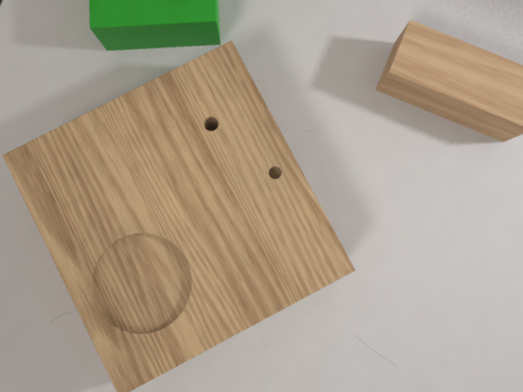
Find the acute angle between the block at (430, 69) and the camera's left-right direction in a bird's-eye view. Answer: 23°
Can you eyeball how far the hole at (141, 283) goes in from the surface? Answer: 0.4 cm
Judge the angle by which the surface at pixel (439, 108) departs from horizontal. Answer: 90°
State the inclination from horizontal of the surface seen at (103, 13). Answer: 0°
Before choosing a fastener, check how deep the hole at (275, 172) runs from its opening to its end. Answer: 0.7 cm
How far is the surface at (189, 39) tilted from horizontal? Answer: 90°
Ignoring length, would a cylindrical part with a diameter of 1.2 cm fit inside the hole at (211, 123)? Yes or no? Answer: no
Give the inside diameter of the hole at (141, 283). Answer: 5.5 cm
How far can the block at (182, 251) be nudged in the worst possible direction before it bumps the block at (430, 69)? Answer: 7.7 cm
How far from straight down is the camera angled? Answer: 6°
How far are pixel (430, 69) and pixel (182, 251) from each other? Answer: 18.2 cm
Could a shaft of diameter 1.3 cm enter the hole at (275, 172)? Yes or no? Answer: no
